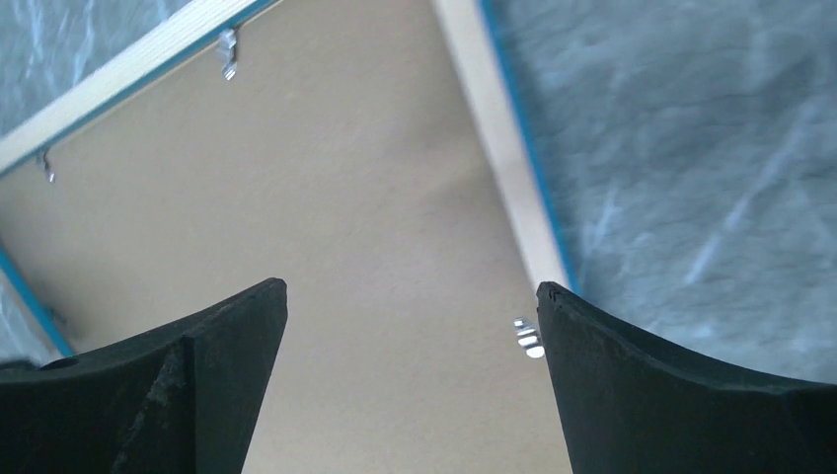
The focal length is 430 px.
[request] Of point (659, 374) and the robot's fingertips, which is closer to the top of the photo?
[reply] The robot's fingertips.
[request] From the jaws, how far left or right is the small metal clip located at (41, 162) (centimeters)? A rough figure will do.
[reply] 27 centimeters left.
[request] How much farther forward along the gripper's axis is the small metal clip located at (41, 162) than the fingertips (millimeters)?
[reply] 152 millimeters.
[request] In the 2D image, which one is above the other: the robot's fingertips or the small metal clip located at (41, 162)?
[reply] The small metal clip located at (41, 162).
